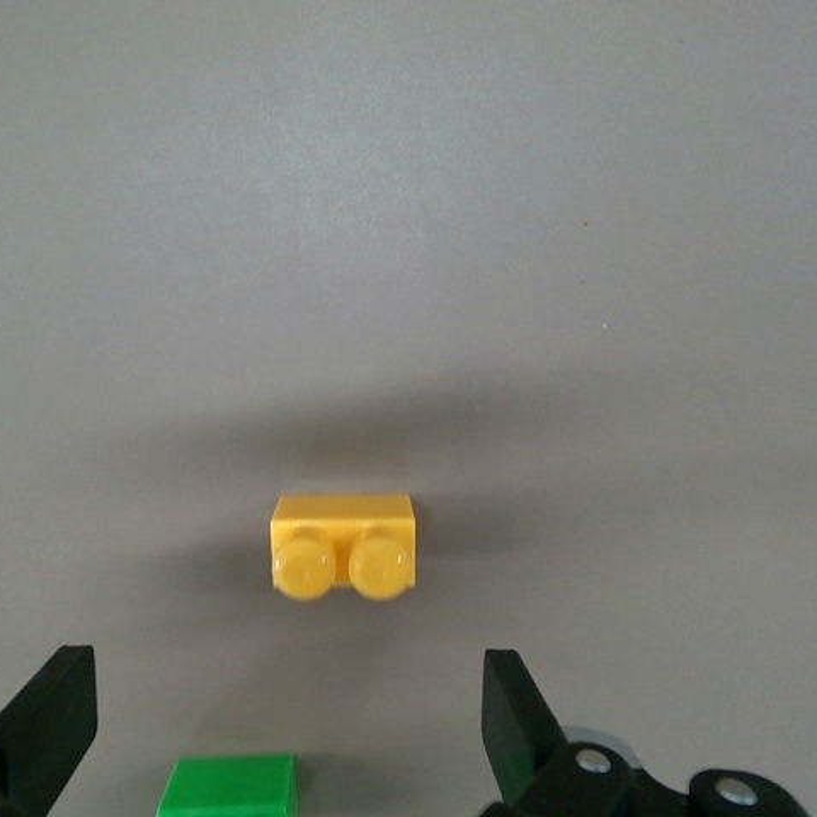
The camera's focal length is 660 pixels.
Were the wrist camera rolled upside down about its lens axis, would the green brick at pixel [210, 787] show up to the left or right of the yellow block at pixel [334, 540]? right
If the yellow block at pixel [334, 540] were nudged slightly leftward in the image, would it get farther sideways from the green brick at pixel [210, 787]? no
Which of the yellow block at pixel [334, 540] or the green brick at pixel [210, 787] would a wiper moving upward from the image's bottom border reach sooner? the green brick
